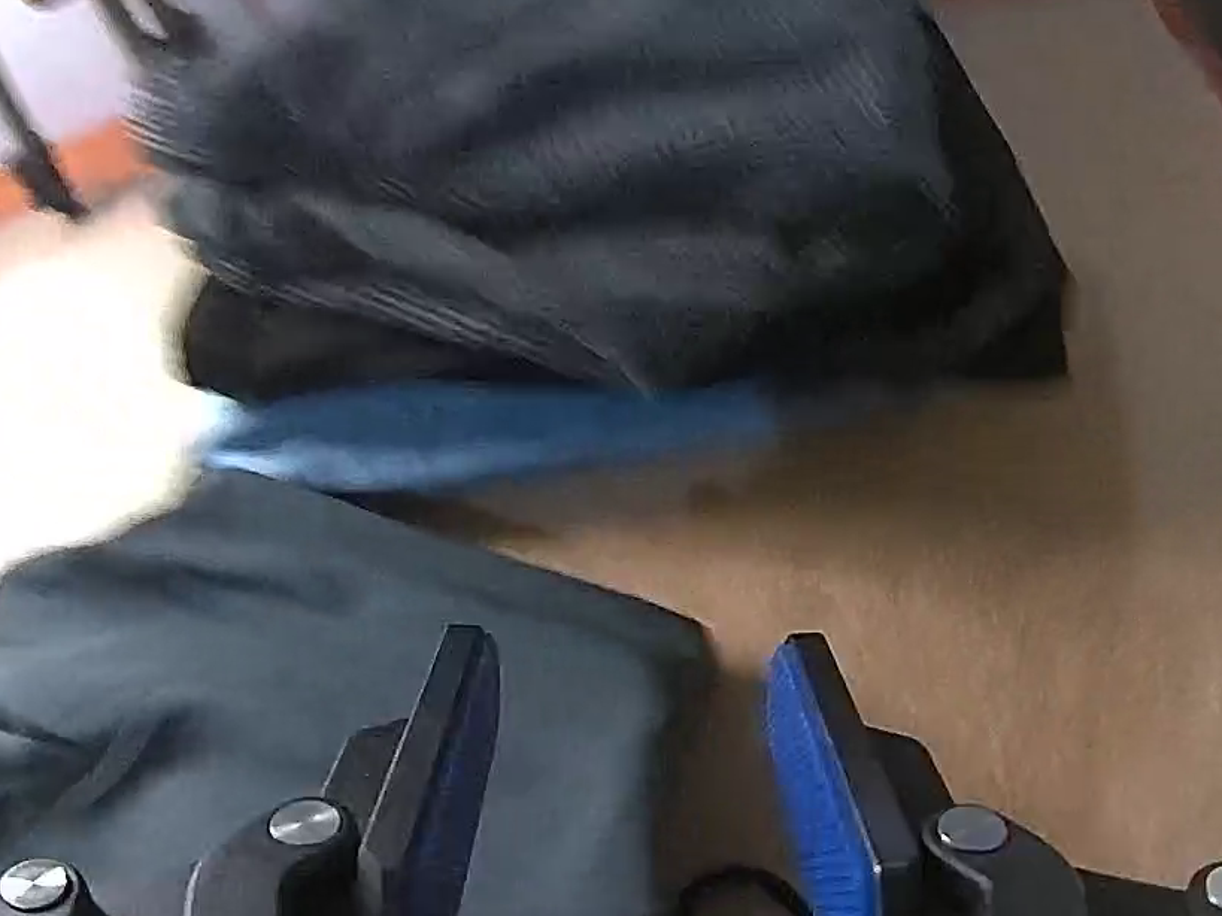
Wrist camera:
Q: If this photo were printed on thin paper and viewed from the back against a light, which side would the peach cloth at [1158, 604] be on, left or right?
A: left
Q: To make the centring error on the peach cloth at [1158, 604] worse, should the camera be rotated right or left?
A: left
Q: Suppose a robot drags the blue garment at [421, 436] a little to the left. Relative to the image, is that away from the centre or toward the centre?
A: away from the centre
